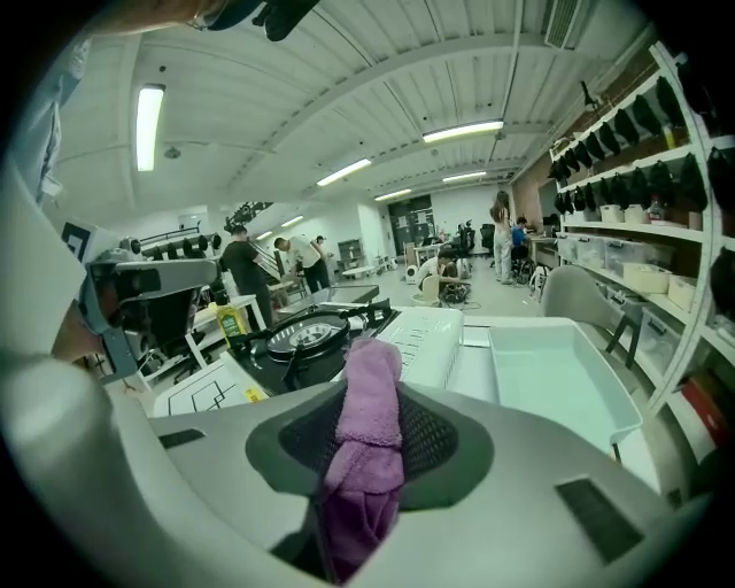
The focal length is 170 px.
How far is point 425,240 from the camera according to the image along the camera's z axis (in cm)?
399.7

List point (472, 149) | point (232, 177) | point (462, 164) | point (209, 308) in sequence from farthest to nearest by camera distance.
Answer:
point (462, 164), point (472, 149), point (232, 177), point (209, 308)

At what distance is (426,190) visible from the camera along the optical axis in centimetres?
472.9

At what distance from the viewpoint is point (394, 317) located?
27.2cm

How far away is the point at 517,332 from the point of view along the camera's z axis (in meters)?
0.231

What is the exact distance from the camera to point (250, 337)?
245 mm

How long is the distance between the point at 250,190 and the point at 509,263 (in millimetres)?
5497

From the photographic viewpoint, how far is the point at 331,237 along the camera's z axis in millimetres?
5189

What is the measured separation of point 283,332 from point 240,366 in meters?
0.093

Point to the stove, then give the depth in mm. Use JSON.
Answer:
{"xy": [306, 335], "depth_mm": 277}

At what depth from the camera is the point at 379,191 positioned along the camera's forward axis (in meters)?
4.914

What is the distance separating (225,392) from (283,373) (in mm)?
232

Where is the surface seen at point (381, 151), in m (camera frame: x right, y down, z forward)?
(0.214, -3.070, 2.955)

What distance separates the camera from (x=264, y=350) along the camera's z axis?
0.764 ft

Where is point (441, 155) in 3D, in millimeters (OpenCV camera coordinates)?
(1662, -3403, 3260)

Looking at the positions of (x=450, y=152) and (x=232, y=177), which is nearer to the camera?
(x=232, y=177)

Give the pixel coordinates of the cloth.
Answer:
(369, 379)

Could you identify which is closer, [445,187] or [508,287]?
[508,287]

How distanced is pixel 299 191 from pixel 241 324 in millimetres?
5203
